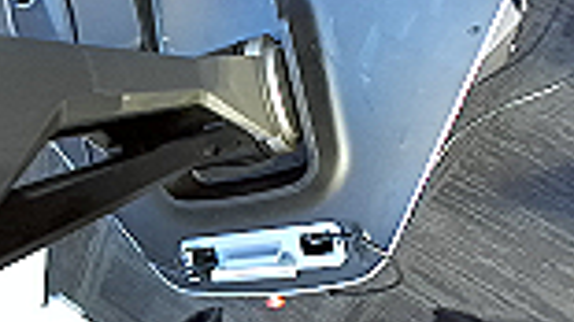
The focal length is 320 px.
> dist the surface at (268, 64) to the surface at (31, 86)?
I'd say 8.8 inches.
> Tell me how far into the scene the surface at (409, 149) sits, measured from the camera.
About 14.2 inches from the camera.
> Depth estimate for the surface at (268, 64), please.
Depth: 12.3 inches.
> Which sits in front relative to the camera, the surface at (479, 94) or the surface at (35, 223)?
The surface at (35, 223) is the nearer one.
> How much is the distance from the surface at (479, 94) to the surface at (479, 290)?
They're about 14.6 inches apart.
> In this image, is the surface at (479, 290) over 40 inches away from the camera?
No
